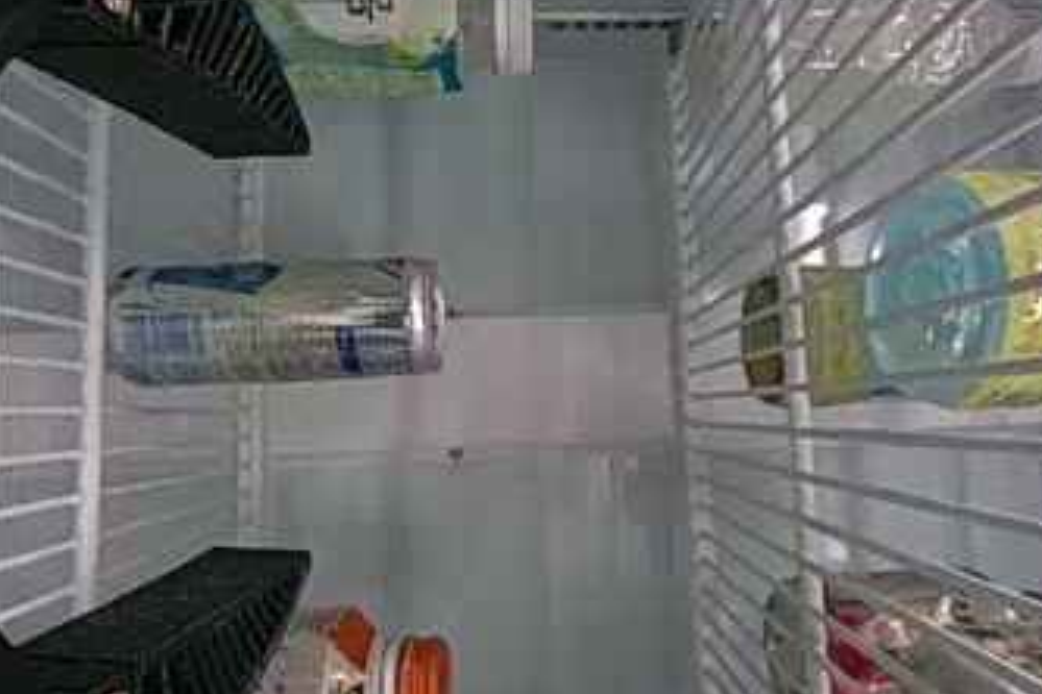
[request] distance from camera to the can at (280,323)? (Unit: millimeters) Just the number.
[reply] 274
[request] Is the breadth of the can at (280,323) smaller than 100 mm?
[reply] Yes.
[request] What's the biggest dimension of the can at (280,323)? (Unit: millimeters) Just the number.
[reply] 134
